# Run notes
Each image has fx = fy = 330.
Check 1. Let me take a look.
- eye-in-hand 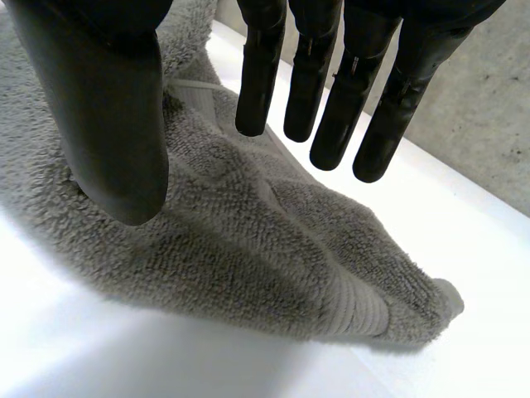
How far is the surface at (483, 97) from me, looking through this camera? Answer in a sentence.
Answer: The camera is separated from the surface at (483, 97) by 54.9cm.
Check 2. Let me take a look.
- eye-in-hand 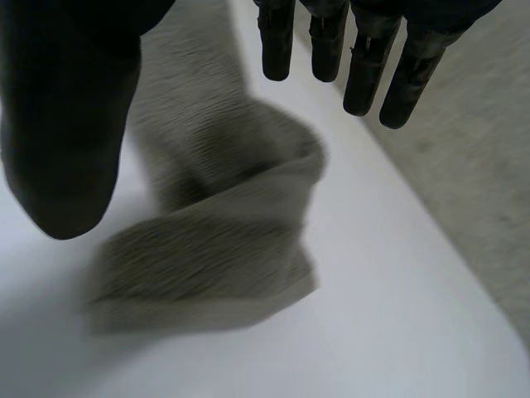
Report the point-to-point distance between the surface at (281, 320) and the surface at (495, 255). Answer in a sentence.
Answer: The distance separating the surface at (281, 320) and the surface at (495, 255) is roughly 58.0cm.
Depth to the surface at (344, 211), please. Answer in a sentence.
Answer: From the lens, the surface at (344, 211) is about 45.9cm away.
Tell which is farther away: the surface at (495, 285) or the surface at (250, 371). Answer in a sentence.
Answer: Comparing how far the surface at (495, 285) and the surface at (250, 371) are from the camera, the farther is the surface at (495, 285).
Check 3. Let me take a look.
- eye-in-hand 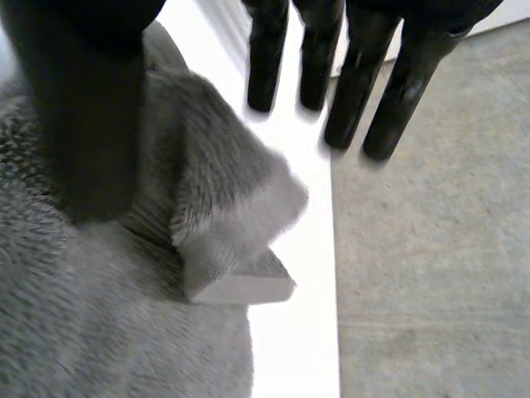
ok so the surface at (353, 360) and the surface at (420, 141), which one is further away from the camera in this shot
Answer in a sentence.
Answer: Between the surface at (353, 360) and the surface at (420, 141), the greater distance from the camera belongs to the surface at (420, 141).
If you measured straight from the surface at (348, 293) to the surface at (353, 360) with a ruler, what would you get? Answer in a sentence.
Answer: The distance of the surface at (348, 293) from the surface at (353, 360) is about 10.6cm.
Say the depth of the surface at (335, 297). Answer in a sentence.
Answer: Measured from the camera, the surface at (335, 297) is 57.0cm away.
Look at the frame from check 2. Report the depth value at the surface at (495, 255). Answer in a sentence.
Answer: The surface at (495, 255) has a depth from the camera of 63.9cm.
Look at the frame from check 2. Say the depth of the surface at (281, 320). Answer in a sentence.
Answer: The photo places the surface at (281, 320) at a depth of 26.8cm.
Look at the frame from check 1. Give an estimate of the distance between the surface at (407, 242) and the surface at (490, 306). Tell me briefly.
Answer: Straight-line distance, the surface at (407, 242) to the surface at (490, 306): 9.4cm.
